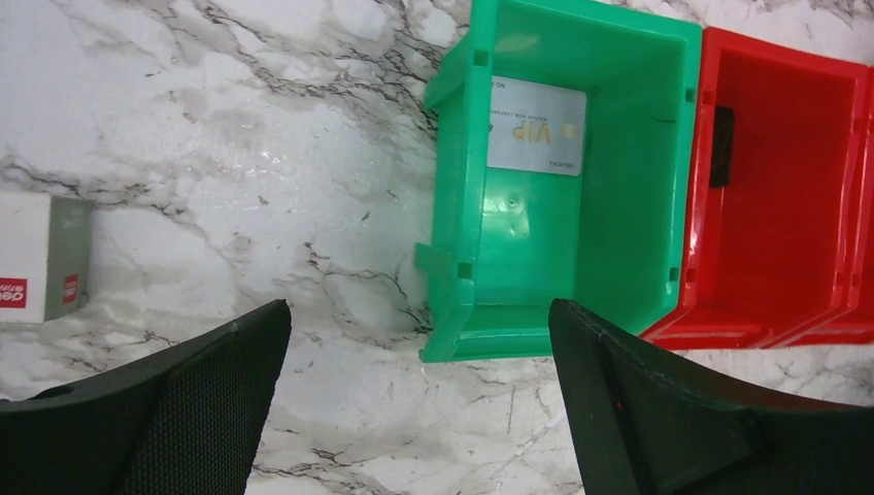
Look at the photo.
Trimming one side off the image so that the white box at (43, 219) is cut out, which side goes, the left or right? left
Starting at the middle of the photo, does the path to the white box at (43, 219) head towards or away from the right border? away from
